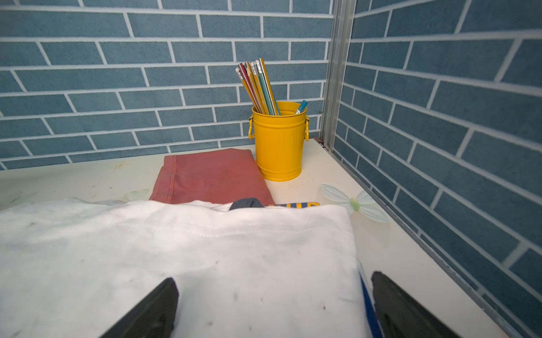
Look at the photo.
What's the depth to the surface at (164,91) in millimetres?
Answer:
418 mm from the camera.
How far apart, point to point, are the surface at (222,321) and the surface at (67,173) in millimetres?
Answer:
504 mm
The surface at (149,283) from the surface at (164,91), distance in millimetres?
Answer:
Estimated: 418 mm.
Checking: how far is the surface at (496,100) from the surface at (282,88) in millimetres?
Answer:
They're about 363 mm apart.
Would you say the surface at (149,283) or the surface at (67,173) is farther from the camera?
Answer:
The surface at (67,173), I'd say.
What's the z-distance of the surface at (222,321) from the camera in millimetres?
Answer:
About 95 mm from the camera.
